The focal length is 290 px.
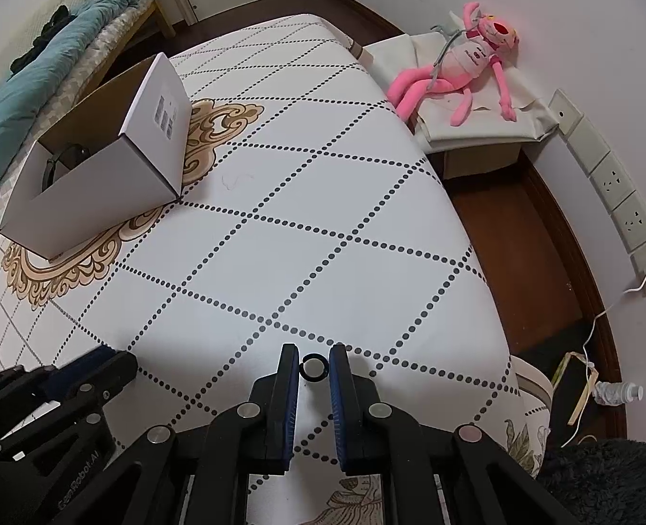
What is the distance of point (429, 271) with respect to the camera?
5.84 inches

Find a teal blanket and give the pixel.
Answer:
(29,96)

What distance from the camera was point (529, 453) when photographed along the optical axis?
105 mm

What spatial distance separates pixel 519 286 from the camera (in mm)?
559

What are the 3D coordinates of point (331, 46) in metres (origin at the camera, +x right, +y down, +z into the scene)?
(0.011, -0.225, 0.246)

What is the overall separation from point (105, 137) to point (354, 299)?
29.2 cm

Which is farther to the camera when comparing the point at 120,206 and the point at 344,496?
the point at 120,206

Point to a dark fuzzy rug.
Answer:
(610,498)

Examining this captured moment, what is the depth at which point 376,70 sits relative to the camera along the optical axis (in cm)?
59.3

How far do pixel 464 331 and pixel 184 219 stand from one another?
0.18 m

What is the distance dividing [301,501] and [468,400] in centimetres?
9.8

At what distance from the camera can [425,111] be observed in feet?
1.69

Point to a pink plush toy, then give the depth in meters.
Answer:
[463,64], 0.497 meters

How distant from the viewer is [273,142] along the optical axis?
7.81 inches

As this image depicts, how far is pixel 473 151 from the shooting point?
52.4 cm

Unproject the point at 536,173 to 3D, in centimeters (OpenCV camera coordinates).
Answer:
(53.1, -22.8, 56.7)

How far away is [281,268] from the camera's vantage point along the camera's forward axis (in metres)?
0.16

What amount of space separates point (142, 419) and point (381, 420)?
15.0 centimetres

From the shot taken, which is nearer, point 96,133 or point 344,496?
point 344,496

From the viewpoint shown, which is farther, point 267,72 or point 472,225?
point 472,225
